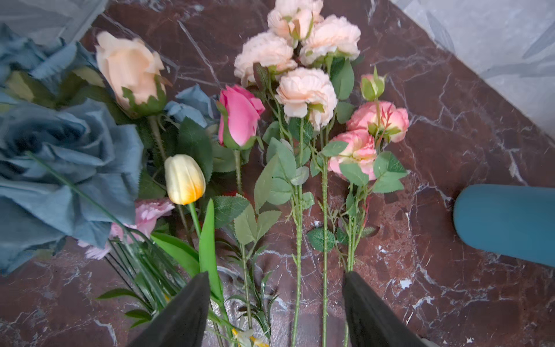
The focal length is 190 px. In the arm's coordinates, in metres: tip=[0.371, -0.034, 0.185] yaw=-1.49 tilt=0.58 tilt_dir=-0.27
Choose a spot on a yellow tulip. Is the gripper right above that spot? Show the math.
Yellow tulip: at (186, 183)
Going straight down, the gripper lands at: (252, 229)
Error right in the image ≈ -0.063 m
Error up in the image ≈ 0.047 m
Image right, in the arm's axes = (cos(yaw), sin(yaw)) = (cos(-1.49), sin(-1.49)) = (0.081, -0.997)
Image up, in the arm's axes = (-sin(yaw), cos(yaw)) = (0.997, 0.081)
Move = error right × image right + error up × image up = -0.063 × (0.081, -0.997) + 0.047 × (0.997, 0.081) = (0.042, 0.067) m
Goal = tip + move = (0.371, -0.034) + (0.042, 0.067) = (0.413, 0.033) m
Distance to move = √(0.042² + 0.067²) = 0.079 m
Lined up (within 0.02 m)? 0.079 ≥ 0.02, so no
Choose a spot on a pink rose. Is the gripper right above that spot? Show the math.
Pink rose: at (243, 106)
Going straight down, the gripper lands at: (252, 229)
Error right in the image ≈ -0.013 m
Error up in the image ≈ 0.115 m
Image right, in the arm's axes = (cos(yaw), sin(yaw)) = (cos(-1.49), sin(-1.49)) = (0.081, -0.997)
Image up, in the arm's axes = (-sin(yaw), cos(yaw)) = (0.997, 0.081)
Move = error right × image right + error up × image up = -0.013 × (0.081, -0.997) + 0.115 × (0.997, 0.081) = (0.114, 0.022) m
Goal = tip + move = (0.371, -0.034) + (0.114, 0.022) = (0.485, -0.012) m
Distance to move = √(0.114² + 0.022²) = 0.116 m
Lined up (within 0.02 m)? 0.116 ≥ 0.02, so no
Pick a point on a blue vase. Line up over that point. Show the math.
Blue vase: at (503, 217)
Going straight down, the gripper lands at: (252, 229)
Error right in the image ≈ 0.335 m
Error up in the image ≈ 0.005 m
Image right, in the arm's axes = (cos(yaw), sin(yaw)) = (cos(-1.49), sin(-1.49)) = (0.081, -0.997)
Image up, in the arm's axes = (-sin(yaw), cos(yaw)) = (0.997, 0.081)
Move = error right × image right + error up × image up = 0.335 × (0.081, -0.997) + 0.005 × (0.997, 0.081) = (0.032, -0.334) m
Goal = tip + move = (0.371, -0.034) + (0.032, -0.334) = (0.403, -0.368) m
Distance to move = √(0.032² + (-0.334)²) = 0.336 m
Lined up to begin with (within 0.02 m)? 0.336 ≥ 0.02, so no
